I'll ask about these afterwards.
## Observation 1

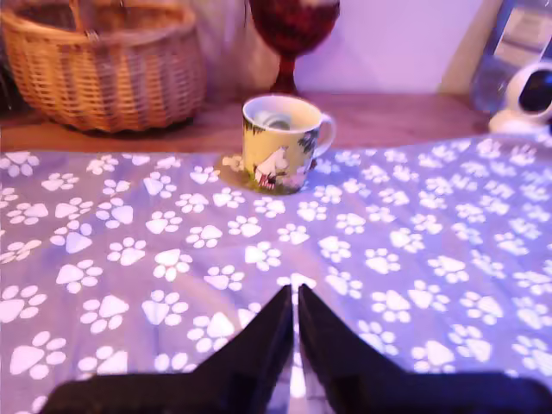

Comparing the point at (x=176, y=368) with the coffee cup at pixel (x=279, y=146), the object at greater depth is the coffee cup at pixel (x=279, y=146).
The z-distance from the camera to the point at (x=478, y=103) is 69.4cm.
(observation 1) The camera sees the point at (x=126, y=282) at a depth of 30.3cm.
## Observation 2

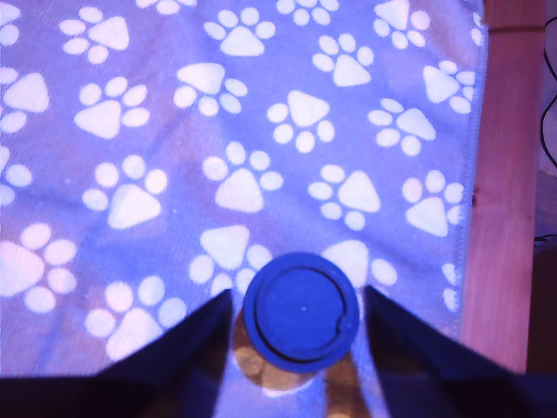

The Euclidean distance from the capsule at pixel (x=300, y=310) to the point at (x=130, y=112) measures 11.7cm.
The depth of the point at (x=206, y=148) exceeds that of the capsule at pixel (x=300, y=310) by 5.2cm.
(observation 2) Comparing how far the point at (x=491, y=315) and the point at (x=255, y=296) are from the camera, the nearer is the point at (x=255, y=296).
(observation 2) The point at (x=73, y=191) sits 15.8cm from the camera.
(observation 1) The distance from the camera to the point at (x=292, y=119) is 43.3cm.
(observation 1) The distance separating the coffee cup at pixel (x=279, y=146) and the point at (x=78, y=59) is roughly 22.1cm.
